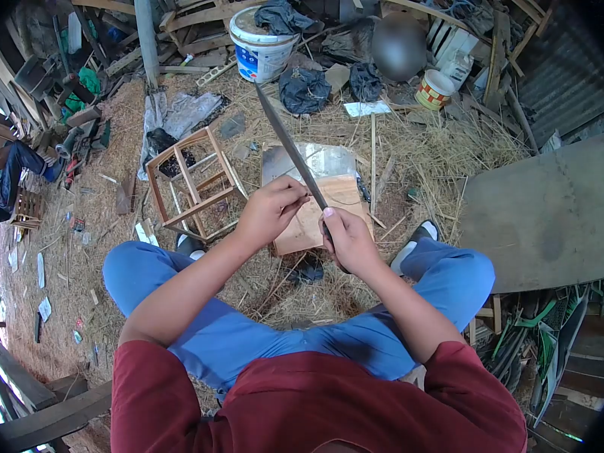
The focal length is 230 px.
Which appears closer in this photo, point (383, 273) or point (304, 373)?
point (304, 373)

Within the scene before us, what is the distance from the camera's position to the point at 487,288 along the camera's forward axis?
1.184 feet

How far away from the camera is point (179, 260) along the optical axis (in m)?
0.50

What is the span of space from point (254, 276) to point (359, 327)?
47.1 cm

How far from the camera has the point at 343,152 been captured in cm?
75.0

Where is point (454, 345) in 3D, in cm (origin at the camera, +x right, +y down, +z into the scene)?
(25.6, 19.7, 28.7)

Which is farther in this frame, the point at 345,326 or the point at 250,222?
the point at 345,326

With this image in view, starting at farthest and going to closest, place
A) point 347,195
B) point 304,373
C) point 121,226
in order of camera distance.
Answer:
1. point 121,226
2. point 347,195
3. point 304,373

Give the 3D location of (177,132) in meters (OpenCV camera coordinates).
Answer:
(-0.560, -0.430, 0.881)

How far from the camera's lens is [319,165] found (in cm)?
72.4

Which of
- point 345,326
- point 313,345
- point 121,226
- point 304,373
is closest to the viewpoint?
point 304,373

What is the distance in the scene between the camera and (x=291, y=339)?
0.47m

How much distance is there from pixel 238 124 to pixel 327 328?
888 mm

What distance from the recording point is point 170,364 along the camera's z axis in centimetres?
23.8

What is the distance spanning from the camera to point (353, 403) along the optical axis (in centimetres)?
19.7

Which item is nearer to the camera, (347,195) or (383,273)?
(383,273)

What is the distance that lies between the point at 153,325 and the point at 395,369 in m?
0.46

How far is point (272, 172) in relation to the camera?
0.69 m

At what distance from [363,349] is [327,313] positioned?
0.43m

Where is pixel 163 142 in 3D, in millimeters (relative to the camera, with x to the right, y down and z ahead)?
(-595, -367, 823)

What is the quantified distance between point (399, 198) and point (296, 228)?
0.56m

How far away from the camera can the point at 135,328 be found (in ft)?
0.86

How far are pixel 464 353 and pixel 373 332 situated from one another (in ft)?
0.69
